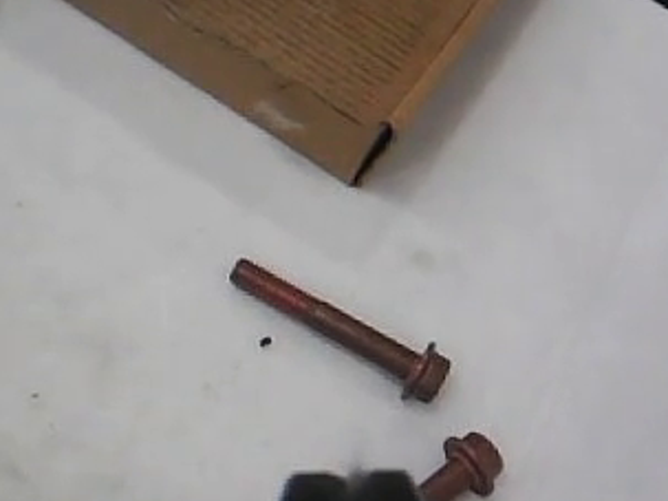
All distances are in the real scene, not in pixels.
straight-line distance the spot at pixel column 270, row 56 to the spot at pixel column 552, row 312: 132 mm
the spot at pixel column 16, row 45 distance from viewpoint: 359 mm
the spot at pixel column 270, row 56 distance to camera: 380 mm
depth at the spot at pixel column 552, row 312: 364 mm
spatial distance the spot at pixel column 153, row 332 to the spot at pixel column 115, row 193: 49 mm
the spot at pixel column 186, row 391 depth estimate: 323 mm
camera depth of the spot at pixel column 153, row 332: 328 mm
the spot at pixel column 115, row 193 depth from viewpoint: 345 mm
